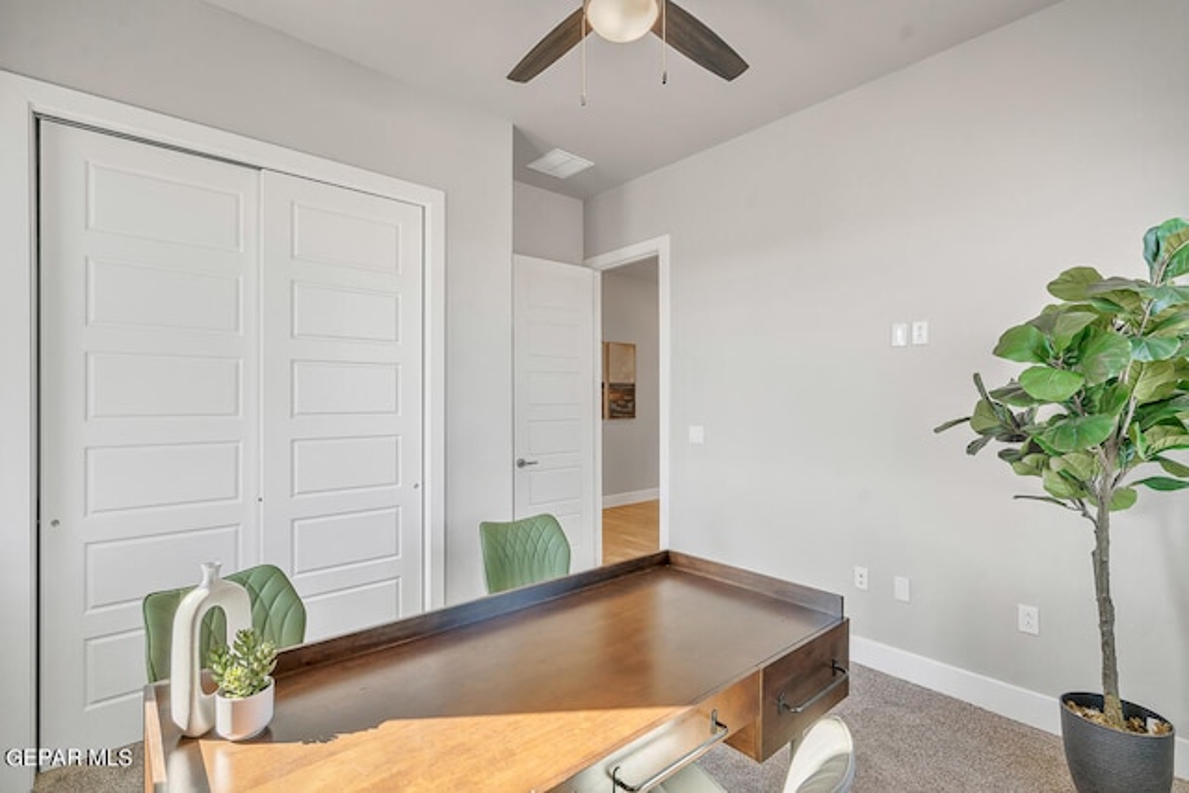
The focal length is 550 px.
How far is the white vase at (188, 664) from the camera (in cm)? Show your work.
Endpoints: (237, 582), (181, 732)
Physical size ≈ 27.2 cm
Apparent size = sqrt((237 - 181)^2 + (732 - 582)^2) = 160 px
Depth = focal length * physical size / apparent size = 550 * 27.2 / 160 = 93.5 cm
